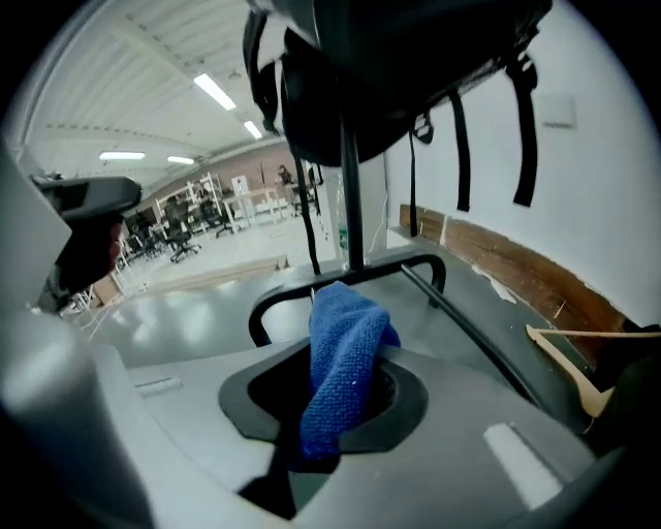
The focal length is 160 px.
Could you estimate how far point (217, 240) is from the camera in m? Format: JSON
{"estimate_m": 3.044}
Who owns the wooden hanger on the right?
I can't tell from the photo.
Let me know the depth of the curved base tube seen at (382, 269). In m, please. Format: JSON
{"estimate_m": 0.262}
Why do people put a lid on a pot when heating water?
A lid traps heat and steam, so the water boils faster.
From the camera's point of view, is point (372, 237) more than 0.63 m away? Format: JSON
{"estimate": true}
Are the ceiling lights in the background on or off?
The ceiling lights are on.
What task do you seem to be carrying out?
I seem to be picking up or moving a blue cloth with my gripper.
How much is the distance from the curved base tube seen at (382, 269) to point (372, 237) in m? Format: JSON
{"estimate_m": 0.879}
